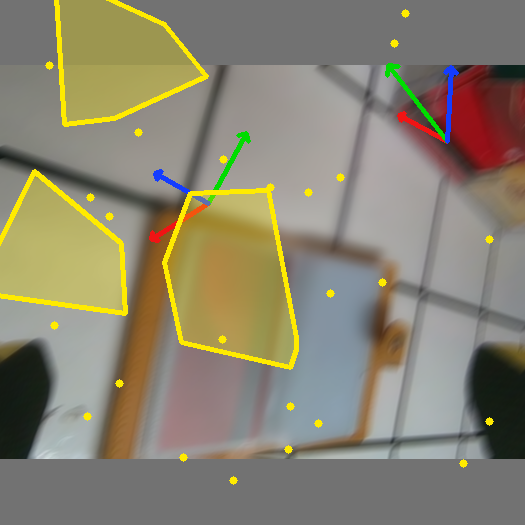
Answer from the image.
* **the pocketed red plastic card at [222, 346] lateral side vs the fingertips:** Left
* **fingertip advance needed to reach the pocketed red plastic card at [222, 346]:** 7.0 cm
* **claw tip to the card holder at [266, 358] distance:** 11.2 cm
